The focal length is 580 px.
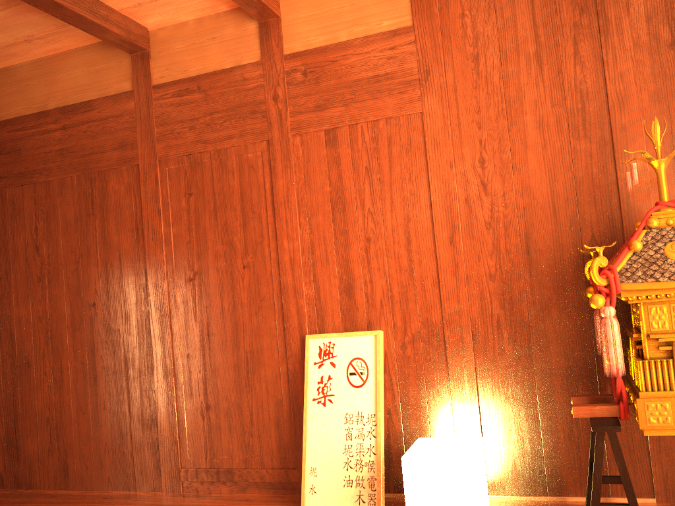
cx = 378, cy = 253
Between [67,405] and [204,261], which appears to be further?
[67,405]

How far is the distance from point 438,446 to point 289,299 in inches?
40.9

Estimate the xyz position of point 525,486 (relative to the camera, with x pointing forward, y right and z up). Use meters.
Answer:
(2.56, 0.65, -1.03)

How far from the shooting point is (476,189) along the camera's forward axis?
105 inches

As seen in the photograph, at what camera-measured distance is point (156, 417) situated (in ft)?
10.3

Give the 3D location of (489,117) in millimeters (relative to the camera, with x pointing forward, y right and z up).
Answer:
(2651, 506, 616)

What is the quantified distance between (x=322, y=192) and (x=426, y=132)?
591 mm

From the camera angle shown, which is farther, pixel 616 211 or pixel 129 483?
pixel 129 483

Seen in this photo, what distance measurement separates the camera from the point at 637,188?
8.02ft

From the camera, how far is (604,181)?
2494 mm

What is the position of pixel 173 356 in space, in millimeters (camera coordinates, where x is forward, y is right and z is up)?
(3132, -1100, -554)

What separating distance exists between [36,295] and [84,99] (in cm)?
118

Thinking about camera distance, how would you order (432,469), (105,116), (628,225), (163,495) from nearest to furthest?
(432,469) → (628,225) → (163,495) → (105,116)

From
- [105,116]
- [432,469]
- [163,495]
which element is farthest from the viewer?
[105,116]

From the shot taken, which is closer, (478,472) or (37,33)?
(478,472)

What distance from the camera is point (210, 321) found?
10.1 ft

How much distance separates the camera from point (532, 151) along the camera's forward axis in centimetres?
259

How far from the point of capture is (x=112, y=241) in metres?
3.27

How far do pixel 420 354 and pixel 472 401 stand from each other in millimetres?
313

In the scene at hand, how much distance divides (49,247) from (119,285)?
55 cm

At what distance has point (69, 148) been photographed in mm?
3375

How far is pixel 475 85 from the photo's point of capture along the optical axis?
8.77ft

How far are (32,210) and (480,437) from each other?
2.86 m
